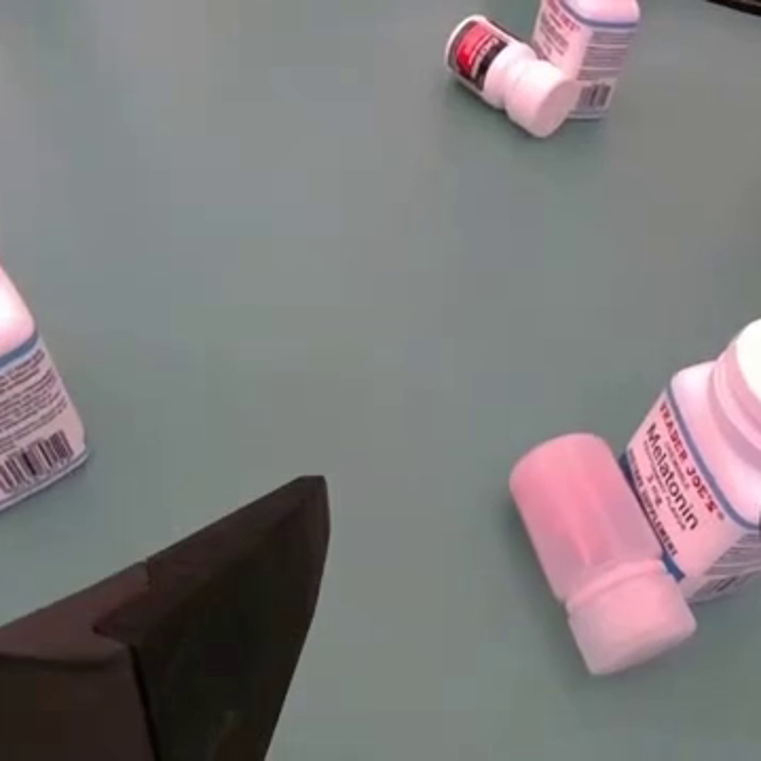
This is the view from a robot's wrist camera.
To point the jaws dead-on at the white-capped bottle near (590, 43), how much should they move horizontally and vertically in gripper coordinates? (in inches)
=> You'd move 1.8 in right and 3.7 in up.
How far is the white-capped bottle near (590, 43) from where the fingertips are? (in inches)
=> I'd put it at 11.9 in.
